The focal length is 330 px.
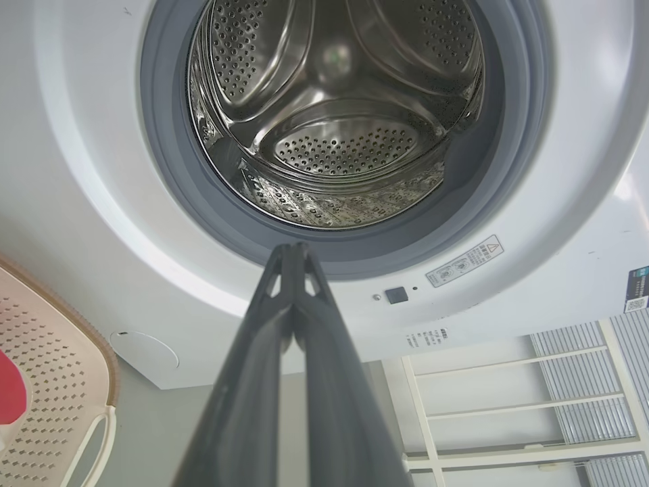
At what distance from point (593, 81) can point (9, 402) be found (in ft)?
2.026

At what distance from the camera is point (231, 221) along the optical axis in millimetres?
372

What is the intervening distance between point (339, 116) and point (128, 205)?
451mm

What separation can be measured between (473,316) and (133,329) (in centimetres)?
45.2

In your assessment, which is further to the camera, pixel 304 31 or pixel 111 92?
pixel 304 31

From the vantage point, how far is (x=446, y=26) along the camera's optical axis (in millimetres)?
534

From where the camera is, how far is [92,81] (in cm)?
27.4

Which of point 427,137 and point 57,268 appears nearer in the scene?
point 57,268

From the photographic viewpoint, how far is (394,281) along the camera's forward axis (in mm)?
398

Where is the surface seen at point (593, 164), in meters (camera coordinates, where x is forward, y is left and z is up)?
(0.290, -0.227, 0.067)

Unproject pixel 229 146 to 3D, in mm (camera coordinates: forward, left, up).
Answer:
(645, 189, 193)

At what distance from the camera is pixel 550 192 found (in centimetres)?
31.2

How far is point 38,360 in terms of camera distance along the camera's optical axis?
1.264 feet

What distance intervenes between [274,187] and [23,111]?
0.469 meters

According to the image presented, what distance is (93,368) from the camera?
0.388 meters

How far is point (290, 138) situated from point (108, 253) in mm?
437

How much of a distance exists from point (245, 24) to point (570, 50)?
0.525 meters

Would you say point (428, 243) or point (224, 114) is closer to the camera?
point (428, 243)

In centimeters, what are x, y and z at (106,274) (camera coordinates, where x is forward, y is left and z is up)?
(39.6, 27.3, -4.0)

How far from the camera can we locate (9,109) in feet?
0.890

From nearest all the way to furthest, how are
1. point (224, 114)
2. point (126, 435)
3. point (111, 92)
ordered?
1. point (111, 92)
2. point (126, 435)
3. point (224, 114)

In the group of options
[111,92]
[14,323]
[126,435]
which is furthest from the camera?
[126,435]

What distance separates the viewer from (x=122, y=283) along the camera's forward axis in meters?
0.401
